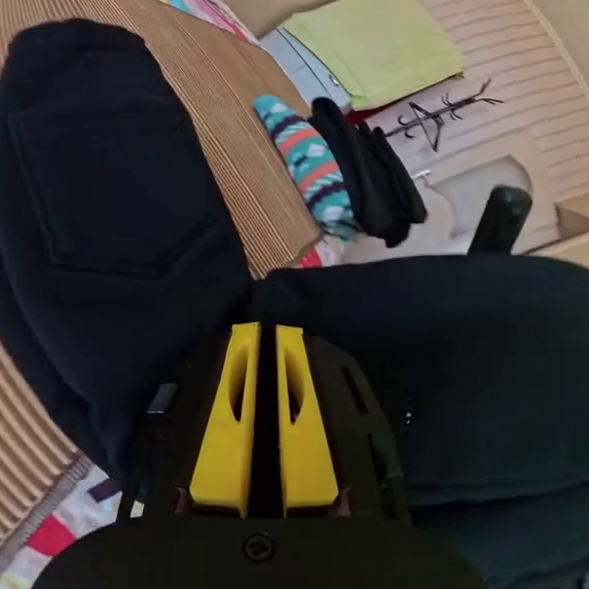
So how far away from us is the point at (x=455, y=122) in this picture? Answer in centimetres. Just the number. 181.3
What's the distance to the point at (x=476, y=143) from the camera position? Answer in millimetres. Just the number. 1876
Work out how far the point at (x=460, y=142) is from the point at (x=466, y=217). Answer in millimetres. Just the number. 689
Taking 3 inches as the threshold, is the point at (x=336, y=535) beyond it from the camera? nope
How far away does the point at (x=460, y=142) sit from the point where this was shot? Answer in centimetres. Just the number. 190.3
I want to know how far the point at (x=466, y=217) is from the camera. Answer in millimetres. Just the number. 2275
